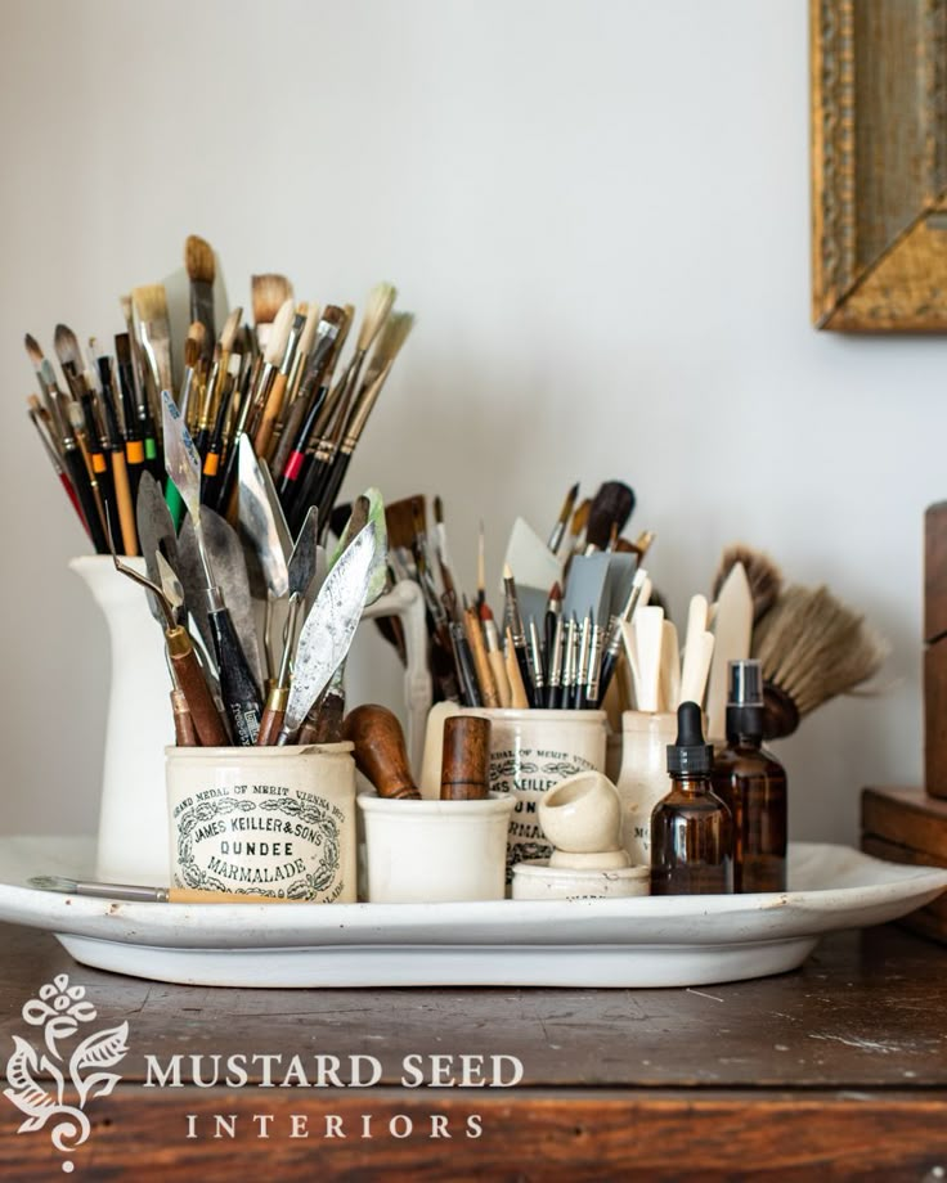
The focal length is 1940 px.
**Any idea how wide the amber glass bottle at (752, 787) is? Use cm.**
3.6

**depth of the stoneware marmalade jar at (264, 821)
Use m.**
0.910

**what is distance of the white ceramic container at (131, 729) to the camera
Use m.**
1.005

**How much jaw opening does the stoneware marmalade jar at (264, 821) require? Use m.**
0.089

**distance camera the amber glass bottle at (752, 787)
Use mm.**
1008

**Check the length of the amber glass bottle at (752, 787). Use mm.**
119

